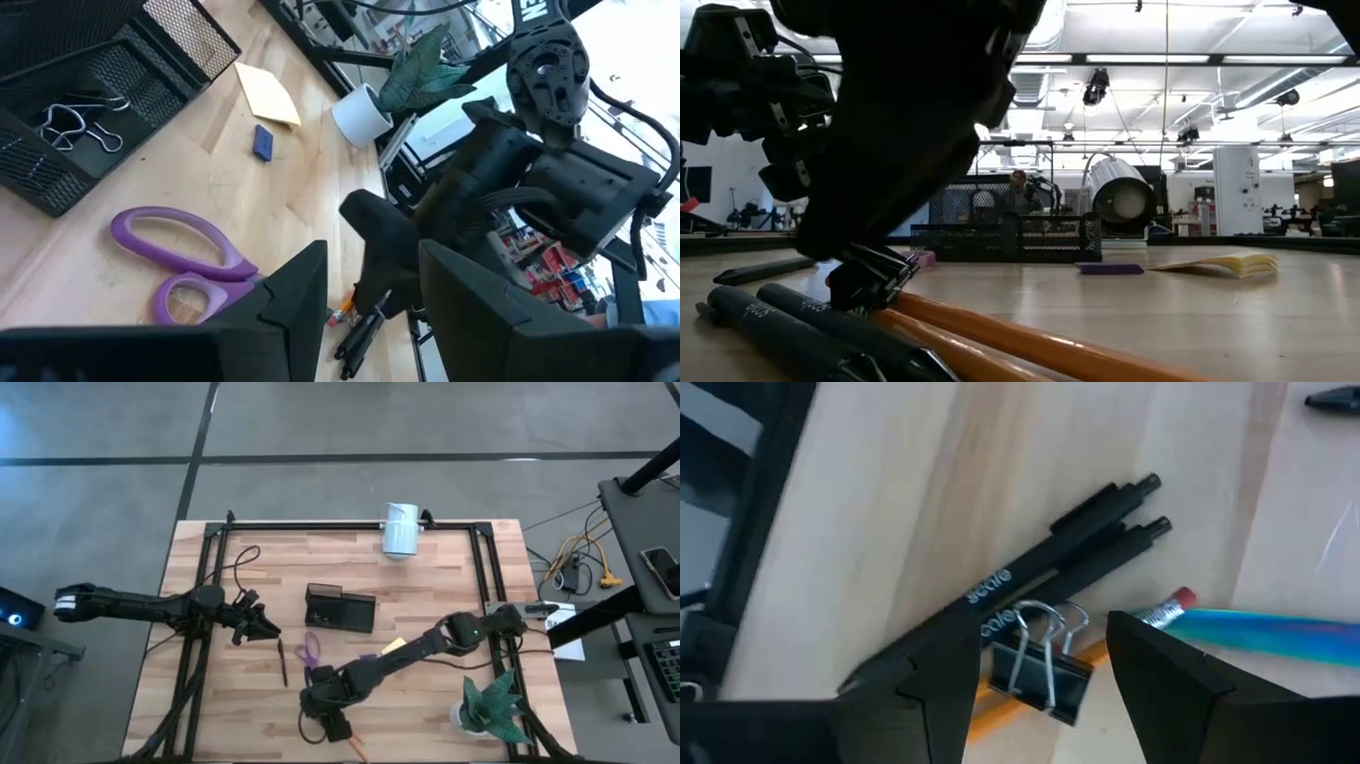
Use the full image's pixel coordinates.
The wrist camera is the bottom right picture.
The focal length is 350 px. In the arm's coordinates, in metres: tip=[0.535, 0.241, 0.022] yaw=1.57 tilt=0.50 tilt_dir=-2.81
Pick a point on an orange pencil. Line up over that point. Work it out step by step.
Orange pencil: at (1171, 603)
Where the gripper would land: (1055, 627)
Gap right in the picture ≈ 0.040 m
Gap up in the picture ≈ 0.009 m
Picture right, in the arm's axes = (cos(yaw), sin(yaw)) = (cos(1.57), sin(1.57)) = (0.001, 1.000)
Picture up, in the arm's axes = (-sin(yaw), cos(yaw)) = (-1.000, 0.001)
Move = gap right · picture right + gap up · picture up = 0.040 · (0.001, 1.000) + 0.009 · (-1.000, 0.001) = (-0.009, 0.040) m
Target = tip + move = (0.535, 0.241) + (-0.009, 0.040) = (0.526, 0.281) m
Distance to move = √((-0.009)² + 0.040²) = 0.041 m
Lined up to begin with (within 0.02 m)? 0.041 ≥ 0.02, so no
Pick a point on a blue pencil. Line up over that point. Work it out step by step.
Blue pencil: at (1275, 637)
Where the gripper would land: (1055, 627)
Gap right in the picture ≈ 0.074 m
Gap up in the picture ≈ -0.002 m
Picture right, in the arm's axes = (cos(yaw), sin(yaw)) = (cos(1.57), sin(1.57)) = (0.001, 1.000)
Picture up, in the arm's axes = (-sin(yaw), cos(yaw)) = (-1.000, 0.001)
Move = gap right · picture right + gap up · picture up = 0.074 · (0.001, 1.000) + (-0.002) · (-1.000, 0.001) = (0.002, 0.074) m
Target = tip + move = (0.535, 0.241) + (0.002, 0.074) = (0.537, 0.315) m
Distance to move = √(0.002² + 0.074²) = 0.074 m
Lined up to begin with (within 0.02 m)? 0.074 ≥ 0.02, so no
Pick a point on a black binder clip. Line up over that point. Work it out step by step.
Black binder clip: at (1042, 670)
Where the gripper would land: (1055, 627)
Gap right in the picture ≈ -0.003 m
Gap up in the picture ≈ -0.013 m
Picture right, in the arm's axes = (cos(yaw), sin(yaw)) = (cos(1.57), sin(1.57)) = (0.001, 1.000)
Picture up, in the arm's axes = (-sin(yaw), cos(yaw)) = (-1.000, 0.001)
Move = gap right · picture right + gap up · picture up = -0.003 · (0.001, 1.000) + (-0.013) · (-1.000, 0.001) = (0.013, -0.003) m
Target = tip + move = (0.535, 0.241) + (0.013, -0.003) = (0.548, 0.238) m
Distance to move = √(0.013² + (-0.003)²) = 0.013 m
Lined up to begin with (within 0.02 m)? 0.013 < 0.02, so yes
